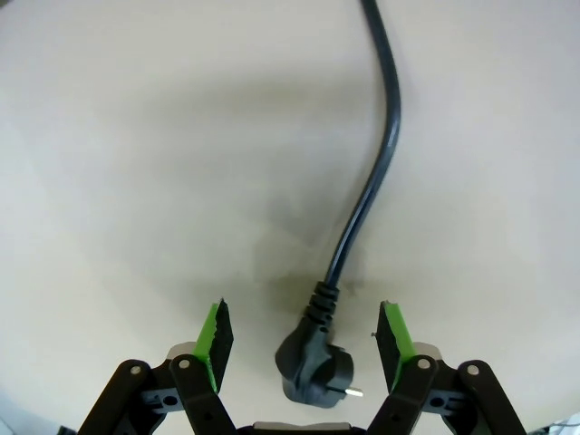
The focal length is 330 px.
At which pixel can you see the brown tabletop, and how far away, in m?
(137,136), 0.149 m

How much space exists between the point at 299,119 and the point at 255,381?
0.528 ft

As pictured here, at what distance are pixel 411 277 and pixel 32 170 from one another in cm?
23.7

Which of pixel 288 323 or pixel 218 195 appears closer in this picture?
pixel 218 195

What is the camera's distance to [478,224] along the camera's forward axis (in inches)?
5.93

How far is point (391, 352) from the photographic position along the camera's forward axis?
11.2 cm

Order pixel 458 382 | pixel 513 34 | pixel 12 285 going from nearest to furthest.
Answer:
pixel 458 382
pixel 513 34
pixel 12 285

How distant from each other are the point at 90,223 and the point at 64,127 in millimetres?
59

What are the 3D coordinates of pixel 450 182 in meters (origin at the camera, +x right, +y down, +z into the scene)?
(0.078, -0.021, 0.145)

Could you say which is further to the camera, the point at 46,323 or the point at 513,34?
the point at 46,323

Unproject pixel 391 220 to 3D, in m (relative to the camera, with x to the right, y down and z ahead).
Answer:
(0.049, -0.003, 0.154)

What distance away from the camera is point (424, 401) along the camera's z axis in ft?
0.252

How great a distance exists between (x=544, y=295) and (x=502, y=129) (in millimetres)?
112

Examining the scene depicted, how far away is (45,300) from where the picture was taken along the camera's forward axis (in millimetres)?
195

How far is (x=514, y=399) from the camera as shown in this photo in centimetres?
19.2

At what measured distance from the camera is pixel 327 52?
0.428ft

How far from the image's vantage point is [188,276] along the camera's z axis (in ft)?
0.571

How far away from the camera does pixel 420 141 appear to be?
14.0cm
